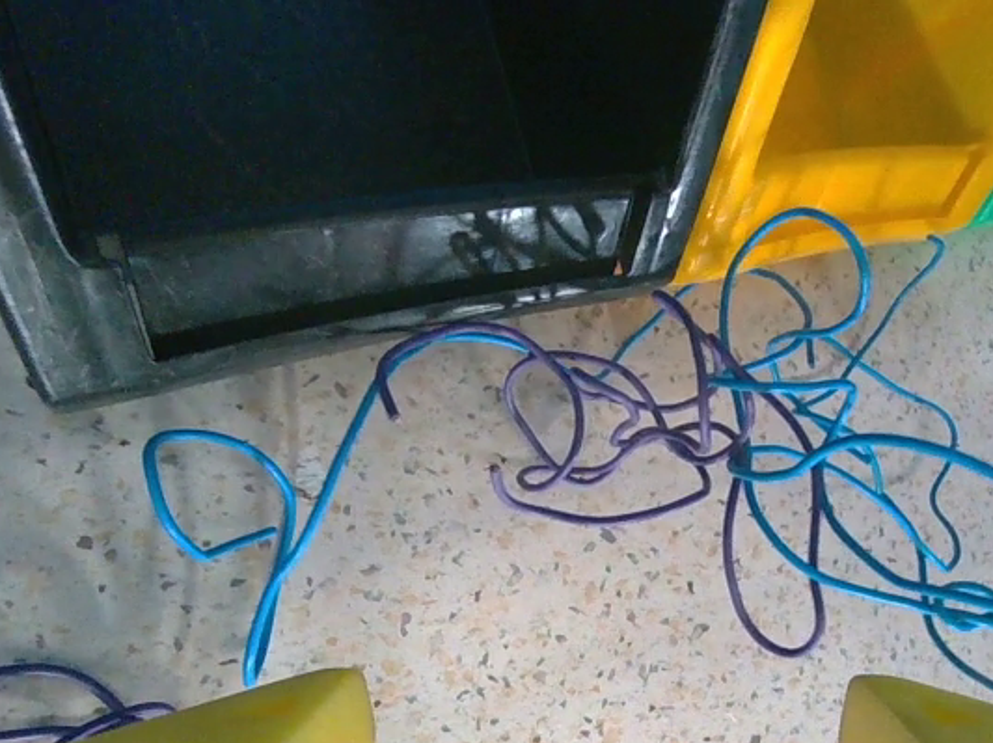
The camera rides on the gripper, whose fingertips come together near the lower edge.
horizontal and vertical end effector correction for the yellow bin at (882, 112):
86 mm to the right; 63 mm up
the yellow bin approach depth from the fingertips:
185 mm
